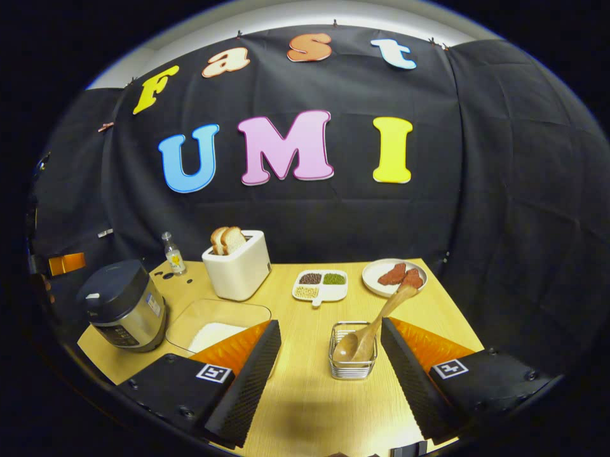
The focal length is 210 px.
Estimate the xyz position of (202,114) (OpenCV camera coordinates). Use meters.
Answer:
(-0.462, -0.555, 0.661)

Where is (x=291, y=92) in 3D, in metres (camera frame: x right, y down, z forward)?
(-0.074, -0.607, 0.633)

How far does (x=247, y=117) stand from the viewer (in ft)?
2.19

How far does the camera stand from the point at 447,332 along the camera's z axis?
31.4cm

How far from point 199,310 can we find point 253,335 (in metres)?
0.44

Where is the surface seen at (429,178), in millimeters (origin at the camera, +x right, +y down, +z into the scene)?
(517, -246, 719)

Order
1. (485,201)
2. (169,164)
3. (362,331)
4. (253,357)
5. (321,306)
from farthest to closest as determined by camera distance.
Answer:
(169,164) > (485,201) > (321,306) > (362,331) > (253,357)

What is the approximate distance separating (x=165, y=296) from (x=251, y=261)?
0.40m

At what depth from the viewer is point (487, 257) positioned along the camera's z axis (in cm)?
58.0

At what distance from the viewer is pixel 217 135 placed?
0.69 m

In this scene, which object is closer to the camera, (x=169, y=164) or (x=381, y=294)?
(x=381, y=294)

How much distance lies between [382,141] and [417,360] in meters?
0.81

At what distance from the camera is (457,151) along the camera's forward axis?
0.67 meters

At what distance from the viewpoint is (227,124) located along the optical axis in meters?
0.68

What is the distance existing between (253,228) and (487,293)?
105.6 centimetres

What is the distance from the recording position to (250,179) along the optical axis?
0.75m

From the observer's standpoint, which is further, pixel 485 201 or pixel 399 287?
pixel 485 201

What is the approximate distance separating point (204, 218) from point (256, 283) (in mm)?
435

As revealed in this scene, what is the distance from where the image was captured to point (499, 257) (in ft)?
1.69

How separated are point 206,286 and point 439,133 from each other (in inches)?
45.88

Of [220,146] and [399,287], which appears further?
[220,146]

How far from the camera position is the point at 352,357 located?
25.4 centimetres

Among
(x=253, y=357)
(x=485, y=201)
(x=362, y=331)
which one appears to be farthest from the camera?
(x=485, y=201)
